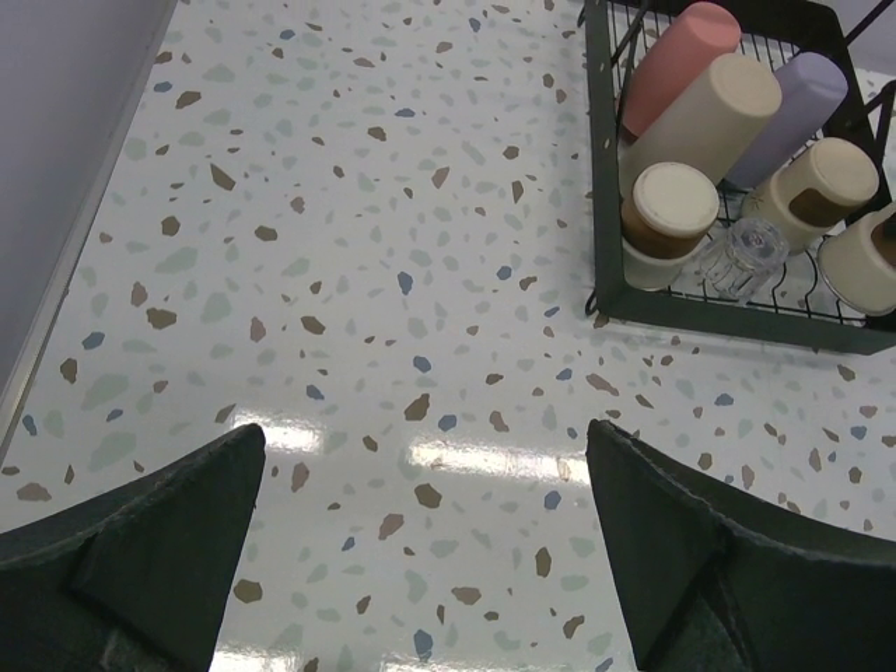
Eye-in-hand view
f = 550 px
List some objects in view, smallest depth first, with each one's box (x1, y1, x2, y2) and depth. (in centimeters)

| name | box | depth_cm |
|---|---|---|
| beige and brown cup | [622, 162, 718, 290] | 40.3 |
| beige and brown cup | [819, 203, 896, 316] | 41.9 |
| clear glass cup | [699, 218, 790, 304] | 42.4 |
| beige and brown cup | [742, 137, 879, 253] | 44.5 |
| pink bottle | [623, 1, 742, 137] | 44.9 |
| purple bottle | [727, 53, 848, 189] | 44.9 |
| black metal dish rack | [580, 0, 896, 354] | 53.1 |

